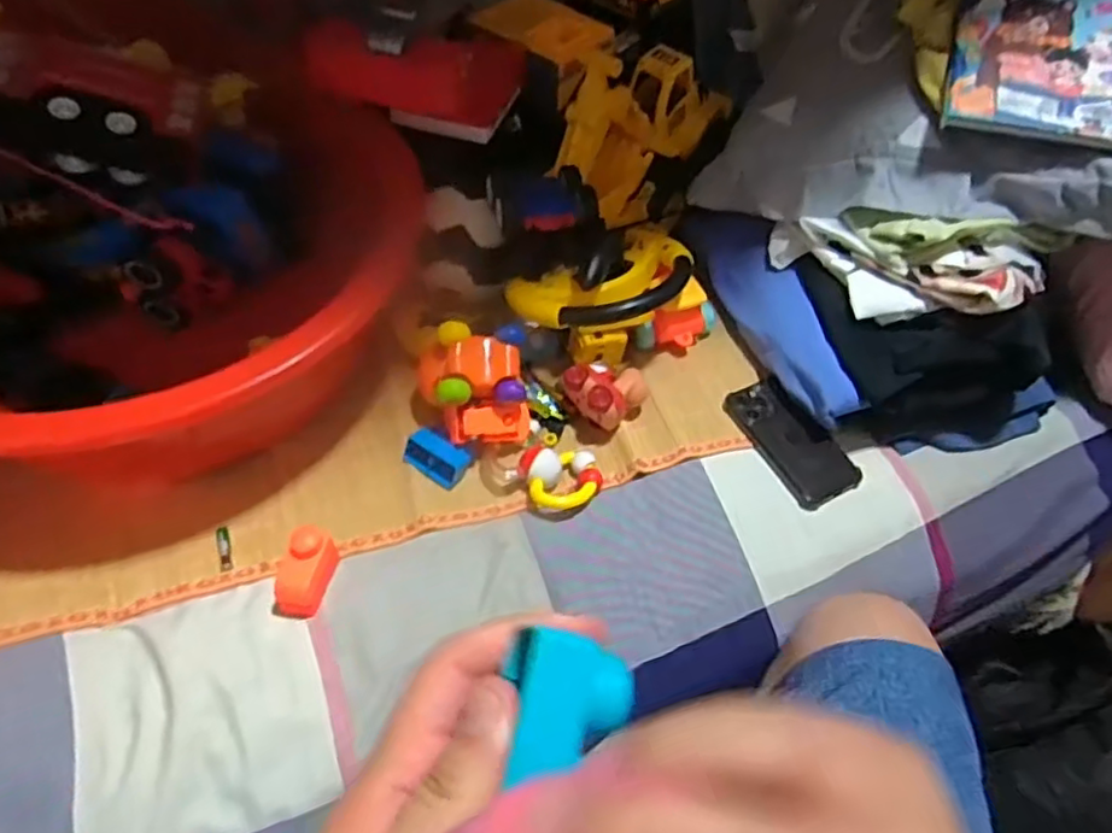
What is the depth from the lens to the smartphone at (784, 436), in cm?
75.4
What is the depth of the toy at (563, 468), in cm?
70.5
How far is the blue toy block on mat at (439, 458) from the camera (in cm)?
71.5
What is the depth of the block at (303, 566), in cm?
62.9
